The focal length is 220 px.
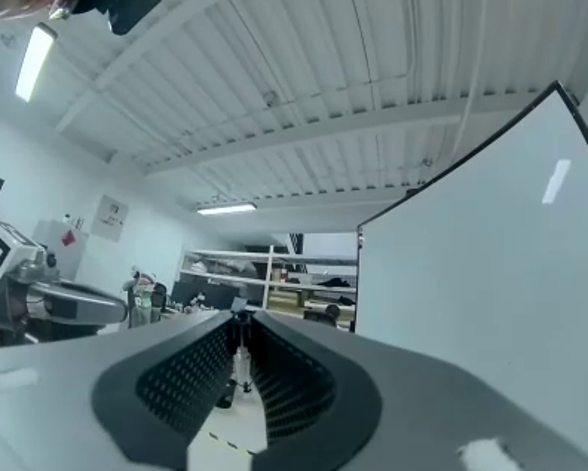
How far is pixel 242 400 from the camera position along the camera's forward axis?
216.1cm

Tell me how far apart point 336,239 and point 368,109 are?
401.4 centimetres

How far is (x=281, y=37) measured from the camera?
4.070 ft

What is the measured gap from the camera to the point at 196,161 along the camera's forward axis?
256.6 cm

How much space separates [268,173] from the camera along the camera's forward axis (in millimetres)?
3093

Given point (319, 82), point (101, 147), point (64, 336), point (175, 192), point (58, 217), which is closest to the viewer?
point (64, 336)

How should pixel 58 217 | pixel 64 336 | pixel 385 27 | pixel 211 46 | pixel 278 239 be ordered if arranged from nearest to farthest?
pixel 64 336 < pixel 385 27 < pixel 211 46 < pixel 58 217 < pixel 278 239

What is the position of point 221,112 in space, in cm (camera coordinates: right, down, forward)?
(-68.9, -124.1, 196.1)

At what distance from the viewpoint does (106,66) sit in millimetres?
1226

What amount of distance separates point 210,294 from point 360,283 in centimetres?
262.3

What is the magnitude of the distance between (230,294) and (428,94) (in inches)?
128.87

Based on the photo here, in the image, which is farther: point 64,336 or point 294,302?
point 294,302

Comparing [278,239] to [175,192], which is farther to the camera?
[278,239]

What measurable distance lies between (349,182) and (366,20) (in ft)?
7.262

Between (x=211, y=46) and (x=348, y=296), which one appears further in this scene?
(x=348, y=296)

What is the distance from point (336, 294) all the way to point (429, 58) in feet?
9.575

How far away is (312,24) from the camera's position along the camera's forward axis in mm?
1142

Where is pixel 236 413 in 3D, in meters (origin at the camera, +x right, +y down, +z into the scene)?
(-0.474, 1.791, 1.923)

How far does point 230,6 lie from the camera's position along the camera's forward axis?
981mm

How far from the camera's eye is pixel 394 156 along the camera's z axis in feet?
8.310

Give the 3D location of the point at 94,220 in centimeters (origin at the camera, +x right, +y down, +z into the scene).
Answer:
(-265.8, -12.6, 228.0)

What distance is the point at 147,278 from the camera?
2.205 m

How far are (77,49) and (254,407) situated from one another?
3.916 metres
